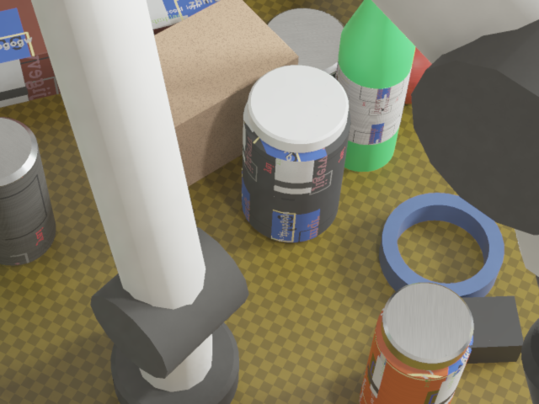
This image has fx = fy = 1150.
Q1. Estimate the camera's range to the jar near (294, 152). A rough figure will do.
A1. About 87cm

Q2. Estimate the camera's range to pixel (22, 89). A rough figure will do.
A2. About 103cm

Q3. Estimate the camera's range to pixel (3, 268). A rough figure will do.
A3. About 95cm

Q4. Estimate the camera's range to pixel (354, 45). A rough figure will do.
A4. About 90cm

